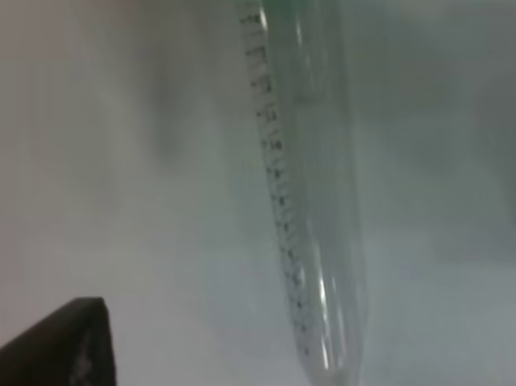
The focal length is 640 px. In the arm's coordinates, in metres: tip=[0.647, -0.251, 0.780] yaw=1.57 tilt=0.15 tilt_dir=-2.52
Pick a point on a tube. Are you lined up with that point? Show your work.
Tube: pixel (308, 188)
Where the gripper would land: (353, 256)
Offset right in the image: about -0.011 m
Offset up in the image: about 0.018 m
Image right, in the arm's axes = (cos(yaw), sin(yaw)) = (cos(1.57), sin(1.57)) = (0.001, 1.000)
Image up, in the arm's axes = (-sin(yaw), cos(yaw)) = (-1.000, 0.001)
Move = offset right * image right + offset up * image up = -0.011 * (0.001, 1.000) + 0.018 * (-1.000, 0.001) = (-0.018, -0.011) m
Target = tip + move = (0.647, -0.251) + (-0.018, -0.011) = (0.629, -0.262) m
Length of the move = sqrt((-0.018)^2 + (-0.011)^2) = 0.021 m
Lined up (within 0.02 m)? 0.021 >= 0.02, so no
